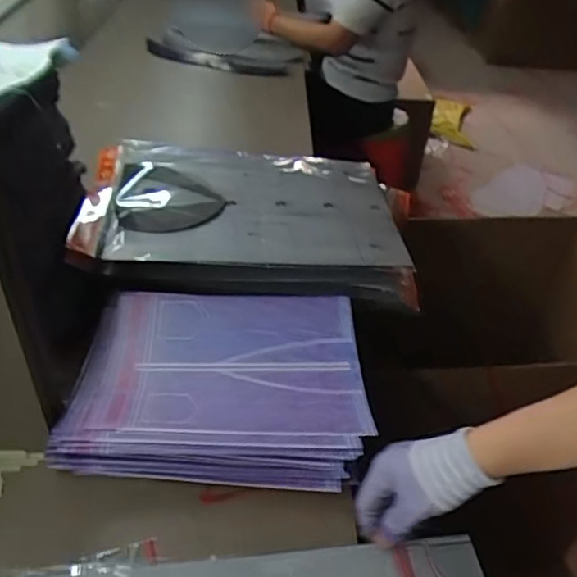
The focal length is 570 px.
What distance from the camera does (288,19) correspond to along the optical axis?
1.78 metres

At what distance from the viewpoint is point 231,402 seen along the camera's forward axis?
1.937 feet

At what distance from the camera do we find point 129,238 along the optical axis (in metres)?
0.73

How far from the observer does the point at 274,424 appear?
1.836ft

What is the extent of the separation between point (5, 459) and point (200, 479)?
19.9 cm

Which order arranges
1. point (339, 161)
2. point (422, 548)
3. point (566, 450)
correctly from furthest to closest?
point (339, 161), point (422, 548), point (566, 450)

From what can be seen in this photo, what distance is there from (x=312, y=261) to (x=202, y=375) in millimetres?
199

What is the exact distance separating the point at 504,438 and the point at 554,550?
94.2 centimetres

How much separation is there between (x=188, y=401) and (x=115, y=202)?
1.024ft

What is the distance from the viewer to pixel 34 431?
550 mm

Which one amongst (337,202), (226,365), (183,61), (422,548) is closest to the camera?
(422,548)

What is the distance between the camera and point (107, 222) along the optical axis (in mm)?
733

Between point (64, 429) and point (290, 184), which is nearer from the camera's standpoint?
point (64, 429)

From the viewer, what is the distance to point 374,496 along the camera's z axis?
1.620 feet

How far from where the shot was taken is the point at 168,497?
1.779 feet

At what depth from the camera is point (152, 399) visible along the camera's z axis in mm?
581

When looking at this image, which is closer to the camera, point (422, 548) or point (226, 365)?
point (422, 548)

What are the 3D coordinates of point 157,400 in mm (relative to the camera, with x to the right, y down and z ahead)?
(-134, 115, 580)

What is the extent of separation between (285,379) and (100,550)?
244 millimetres

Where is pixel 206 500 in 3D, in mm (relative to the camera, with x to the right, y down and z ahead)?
(-78, 203, 543)

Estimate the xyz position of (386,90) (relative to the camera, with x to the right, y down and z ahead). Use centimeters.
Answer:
(33.3, -67.4, 192.9)

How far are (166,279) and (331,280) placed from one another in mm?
209

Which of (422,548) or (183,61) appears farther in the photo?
(183,61)
